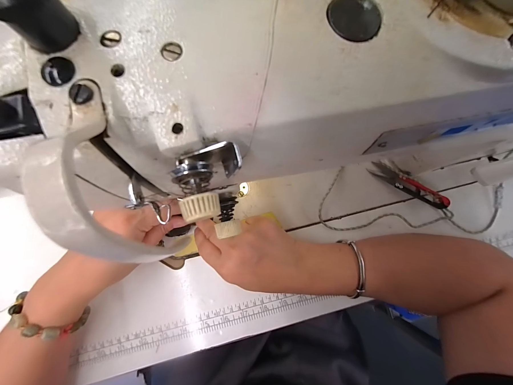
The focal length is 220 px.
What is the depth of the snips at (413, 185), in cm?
29.2
